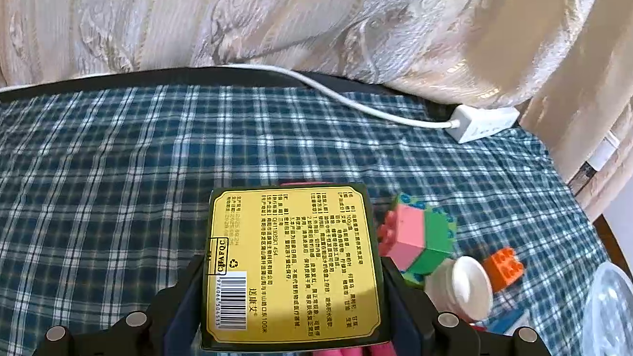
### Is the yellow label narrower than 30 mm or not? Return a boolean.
False

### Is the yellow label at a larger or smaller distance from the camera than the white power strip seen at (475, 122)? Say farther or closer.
closer

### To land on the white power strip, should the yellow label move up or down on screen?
up

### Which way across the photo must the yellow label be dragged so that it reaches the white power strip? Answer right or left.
right

